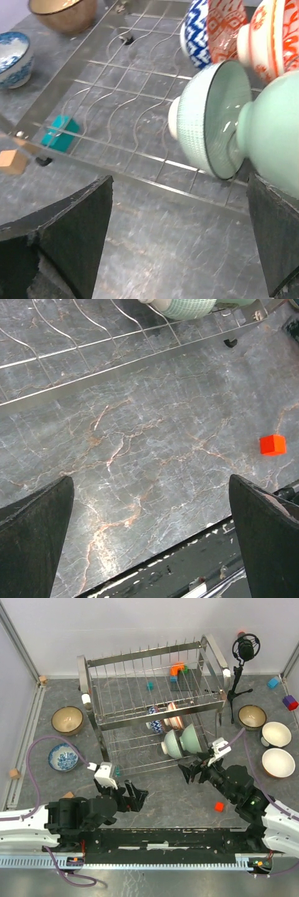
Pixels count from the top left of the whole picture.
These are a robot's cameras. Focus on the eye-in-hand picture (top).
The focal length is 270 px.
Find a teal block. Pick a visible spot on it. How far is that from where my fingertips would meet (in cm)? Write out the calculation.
Where the fingertips would meet: at (179, 180), depth ≈ 15.0 cm
Teal block: at (58, 136), depth ≈ 36.9 cm
Forward = object depth - fingertip depth = 36.9 - 15.0 = 21.9 cm
Right of the fingertips ≈ -16.8 cm
Down from the fingertips ≈ -3.6 cm
Straight-line distance = √(forward² + right² + down²) = √(21.9² + (-16.8)² + (-3.6)²) = 27.8 cm
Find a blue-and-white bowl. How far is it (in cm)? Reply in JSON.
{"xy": [195, 30], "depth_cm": 28.2}
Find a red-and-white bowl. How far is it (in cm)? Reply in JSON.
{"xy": [276, 34], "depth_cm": 25.2}
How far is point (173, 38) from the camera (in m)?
0.477
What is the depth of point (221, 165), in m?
0.243
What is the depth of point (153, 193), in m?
0.326
